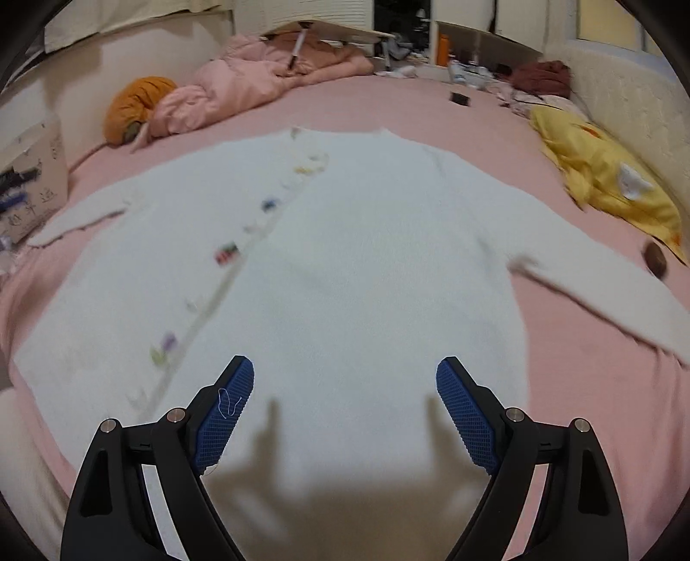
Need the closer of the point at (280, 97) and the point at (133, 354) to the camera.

the point at (133, 354)

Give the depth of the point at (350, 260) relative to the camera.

~21.4 centimetres

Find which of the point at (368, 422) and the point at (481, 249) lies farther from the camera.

the point at (481, 249)

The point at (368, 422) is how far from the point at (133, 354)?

~18.5 centimetres

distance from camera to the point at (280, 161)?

~33.6 centimetres

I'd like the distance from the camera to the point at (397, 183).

~28.2 centimetres

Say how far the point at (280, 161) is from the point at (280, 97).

~60.5 centimetres

